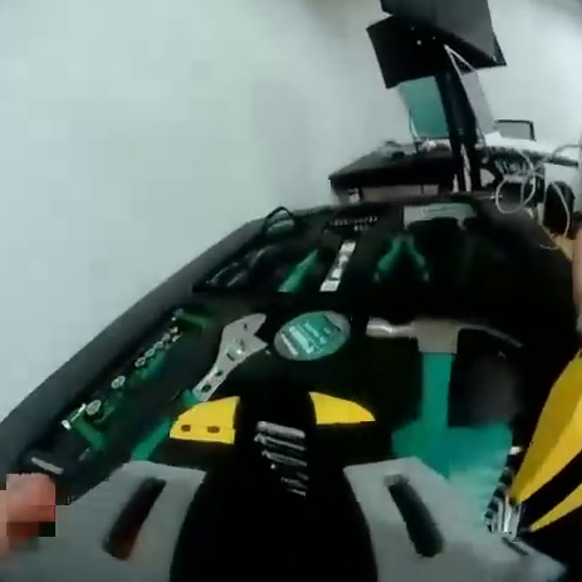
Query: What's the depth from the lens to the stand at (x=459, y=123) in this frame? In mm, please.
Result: around 644 mm
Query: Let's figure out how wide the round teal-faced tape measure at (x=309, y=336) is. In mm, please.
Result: around 54 mm
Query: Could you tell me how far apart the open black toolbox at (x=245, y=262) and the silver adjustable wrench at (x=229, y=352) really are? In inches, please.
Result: around 7.8 in
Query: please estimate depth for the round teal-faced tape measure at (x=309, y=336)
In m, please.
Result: around 0.181 m
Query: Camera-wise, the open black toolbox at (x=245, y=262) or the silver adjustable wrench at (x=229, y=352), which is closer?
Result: the silver adjustable wrench
